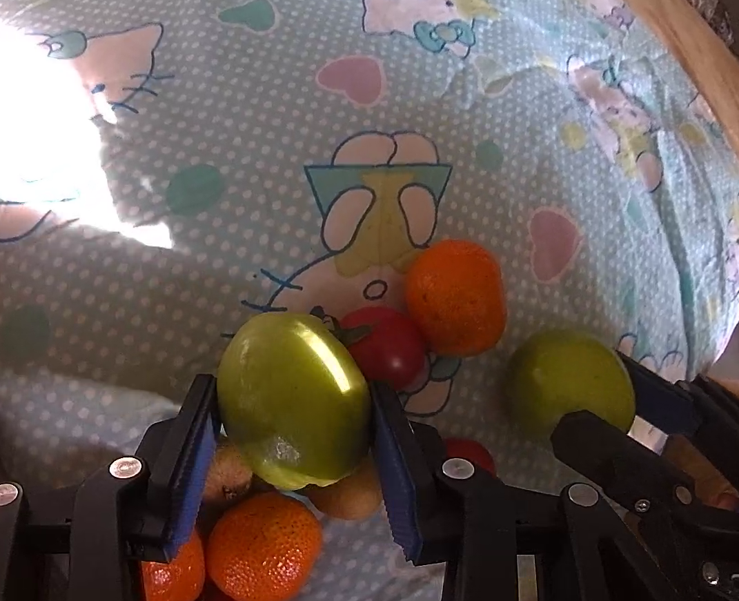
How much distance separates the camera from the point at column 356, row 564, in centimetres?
about 13.3cm

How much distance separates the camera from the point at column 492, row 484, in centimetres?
about 8.0cm

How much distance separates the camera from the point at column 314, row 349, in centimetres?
about 10.8cm

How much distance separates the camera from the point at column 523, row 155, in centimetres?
about 19.6cm

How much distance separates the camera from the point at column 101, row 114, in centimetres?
about 13.5cm

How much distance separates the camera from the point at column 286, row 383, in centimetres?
about 10.2cm

